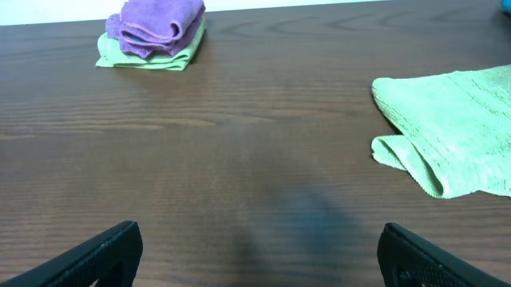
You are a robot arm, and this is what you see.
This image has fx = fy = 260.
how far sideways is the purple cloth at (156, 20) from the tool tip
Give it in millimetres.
left: 140 millimetres
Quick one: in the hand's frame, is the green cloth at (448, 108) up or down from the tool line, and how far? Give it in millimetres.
down: 29 millimetres
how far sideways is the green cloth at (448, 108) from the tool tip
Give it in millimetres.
right: 239 millimetres
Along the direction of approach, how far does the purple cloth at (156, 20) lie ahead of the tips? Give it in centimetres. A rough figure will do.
about 33 centimetres
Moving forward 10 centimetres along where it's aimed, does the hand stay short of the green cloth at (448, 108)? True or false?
true
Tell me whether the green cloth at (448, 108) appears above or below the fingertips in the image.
above
